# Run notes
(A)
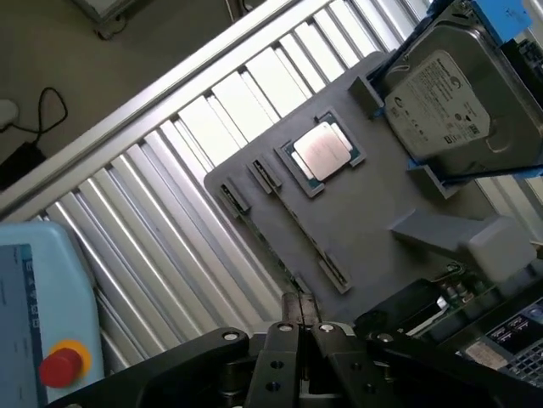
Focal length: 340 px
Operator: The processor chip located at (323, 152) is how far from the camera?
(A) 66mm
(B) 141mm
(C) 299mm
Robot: C
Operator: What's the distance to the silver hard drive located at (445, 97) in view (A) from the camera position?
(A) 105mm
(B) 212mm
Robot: B
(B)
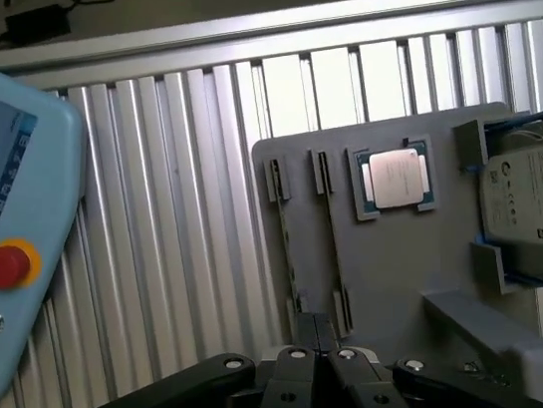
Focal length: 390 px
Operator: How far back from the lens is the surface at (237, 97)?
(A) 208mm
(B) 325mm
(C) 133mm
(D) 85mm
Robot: B
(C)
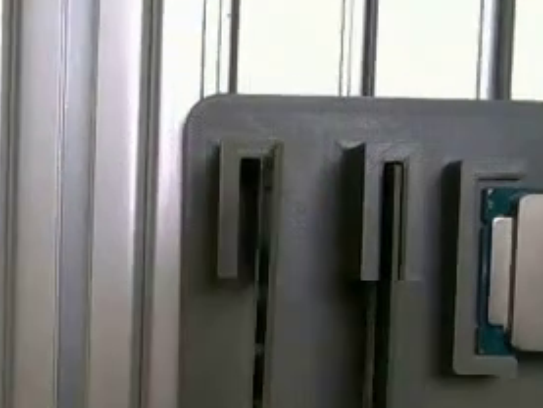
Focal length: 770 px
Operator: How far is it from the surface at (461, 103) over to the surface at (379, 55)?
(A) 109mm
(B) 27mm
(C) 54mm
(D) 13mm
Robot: B
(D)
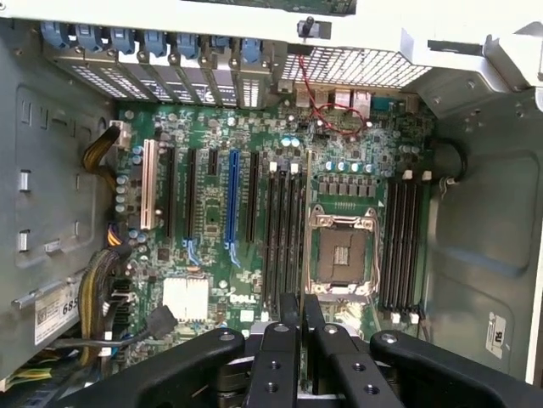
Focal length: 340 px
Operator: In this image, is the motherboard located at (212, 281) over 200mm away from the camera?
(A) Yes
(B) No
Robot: A
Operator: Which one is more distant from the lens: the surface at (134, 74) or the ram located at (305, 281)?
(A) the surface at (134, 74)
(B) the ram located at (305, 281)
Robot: B
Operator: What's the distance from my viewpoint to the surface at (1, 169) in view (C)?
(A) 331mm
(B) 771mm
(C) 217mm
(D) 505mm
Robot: C
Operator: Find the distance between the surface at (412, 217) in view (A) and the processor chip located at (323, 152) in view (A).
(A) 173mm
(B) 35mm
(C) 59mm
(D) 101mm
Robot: D
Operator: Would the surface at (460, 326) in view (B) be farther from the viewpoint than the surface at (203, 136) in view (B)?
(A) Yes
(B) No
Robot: B
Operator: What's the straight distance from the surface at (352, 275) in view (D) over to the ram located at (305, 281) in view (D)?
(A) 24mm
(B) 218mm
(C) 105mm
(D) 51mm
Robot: D
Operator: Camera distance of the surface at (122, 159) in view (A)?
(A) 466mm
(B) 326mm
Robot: B
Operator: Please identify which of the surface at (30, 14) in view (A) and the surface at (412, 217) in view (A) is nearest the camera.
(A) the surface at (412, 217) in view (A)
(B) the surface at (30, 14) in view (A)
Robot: A
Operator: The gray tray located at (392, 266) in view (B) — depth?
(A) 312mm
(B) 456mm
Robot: A
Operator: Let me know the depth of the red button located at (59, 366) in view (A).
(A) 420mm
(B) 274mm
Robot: B
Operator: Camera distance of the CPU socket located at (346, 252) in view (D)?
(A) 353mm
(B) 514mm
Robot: A
